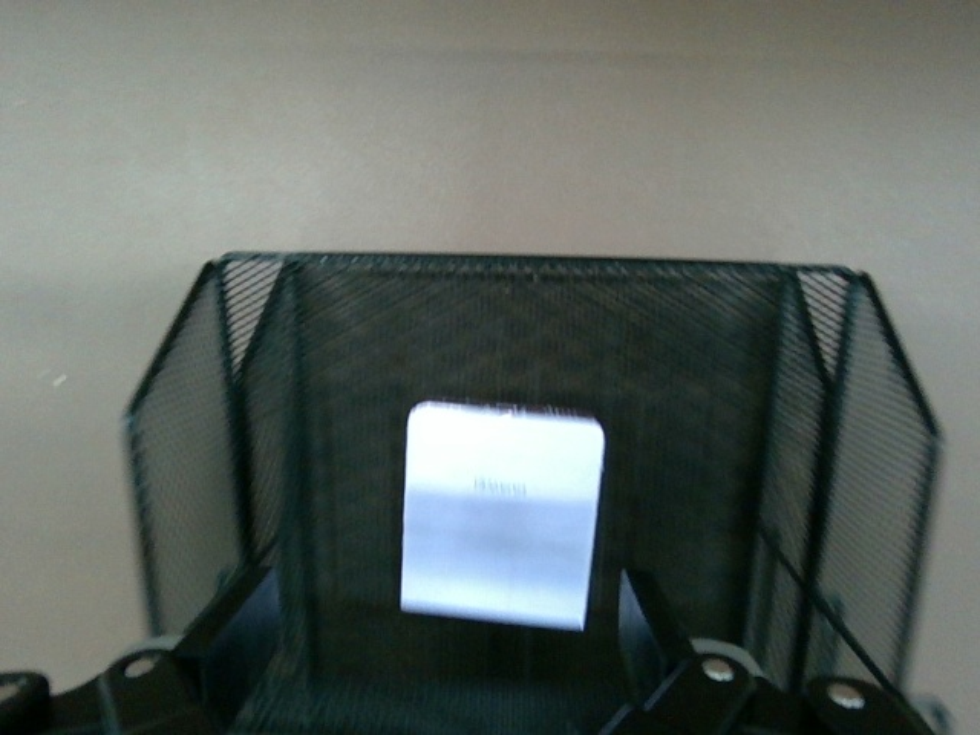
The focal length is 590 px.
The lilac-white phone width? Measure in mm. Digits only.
76

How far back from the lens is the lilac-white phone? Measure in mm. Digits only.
228

